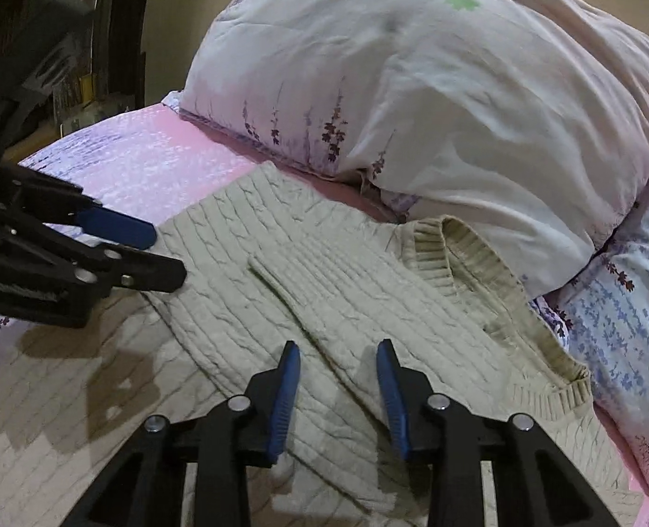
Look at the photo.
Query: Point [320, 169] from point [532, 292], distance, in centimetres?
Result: 21.4cm.
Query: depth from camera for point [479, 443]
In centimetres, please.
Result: 5.9cm.
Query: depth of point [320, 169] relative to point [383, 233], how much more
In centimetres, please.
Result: 4.8cm.
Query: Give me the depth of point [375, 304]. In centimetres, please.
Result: 15.3cm.
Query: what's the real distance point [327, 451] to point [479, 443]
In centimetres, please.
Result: 7.2cm.
